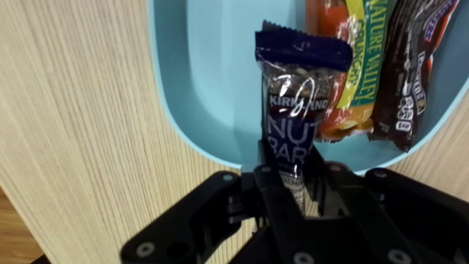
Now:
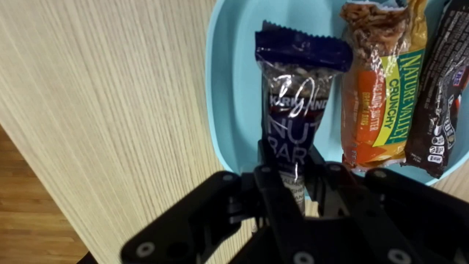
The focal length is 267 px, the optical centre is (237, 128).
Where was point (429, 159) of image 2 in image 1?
[397, 127]
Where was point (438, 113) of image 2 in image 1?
[407, 68]
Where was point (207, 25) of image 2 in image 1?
out of view
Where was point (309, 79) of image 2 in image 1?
moved
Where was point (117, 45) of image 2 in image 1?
out of view
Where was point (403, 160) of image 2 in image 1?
[370, 130]
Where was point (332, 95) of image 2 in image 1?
hidden
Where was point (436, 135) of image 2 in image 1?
[404, 95]
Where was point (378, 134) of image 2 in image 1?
[342, 92]
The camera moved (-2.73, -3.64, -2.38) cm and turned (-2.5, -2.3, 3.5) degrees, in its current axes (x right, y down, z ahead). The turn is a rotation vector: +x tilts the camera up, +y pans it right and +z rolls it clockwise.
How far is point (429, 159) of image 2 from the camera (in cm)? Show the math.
Same point in image 1: (397, 127)
Lens distortion: small
With the camera's turn undone = (397, 127) rotated by (2.5, 2.3, -3.5) degrees = (412, 105)
Parallax in y = 105 - 159 = -54 px
Pixels from centre = 105 - 128 = -23 px
Depth = (focal length × move down - pixels from centre × move ahead) / parallax = (267 × (-3.64) - (-23) × (-2.38)) / (-54) = (-971.88 - 54.74) / (-54) = -1026.62 / (-54) = 19.0 cm
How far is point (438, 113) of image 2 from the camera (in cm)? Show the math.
Same point in image 1: (407, 68)
Lens distortion: small
With the camera's turn undone = (407, 68) rotated by (2.5, 2.3, -3.5) degrees = (420, 43)
Parallax in y = 43 - 113 = -70 px
Pixels from centre = 43 - 128 = -85 px
Depth = (focal length × move down - pixels from centre × move ahead) / parallax = (267 × (-3.64) - (-85) × (-2.38)) / (-70) = (-971.88 - 202.3) / (-70) = -1174.18 / (-70) = 16.8 cm
